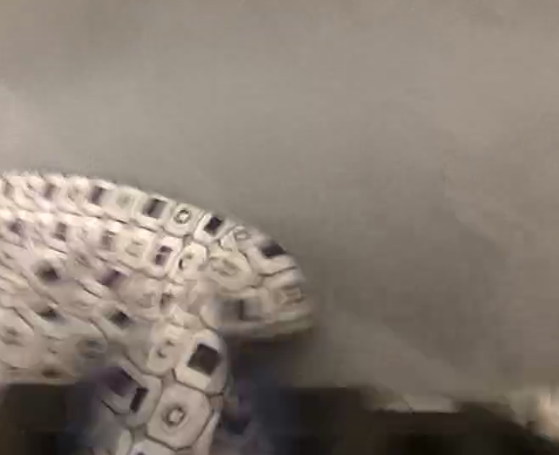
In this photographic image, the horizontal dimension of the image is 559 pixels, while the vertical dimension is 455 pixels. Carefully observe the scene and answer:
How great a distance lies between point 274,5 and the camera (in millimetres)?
228

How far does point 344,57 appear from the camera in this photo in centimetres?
20.9

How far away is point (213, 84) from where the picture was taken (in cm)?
22.9

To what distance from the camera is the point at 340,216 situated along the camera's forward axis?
19.1cm
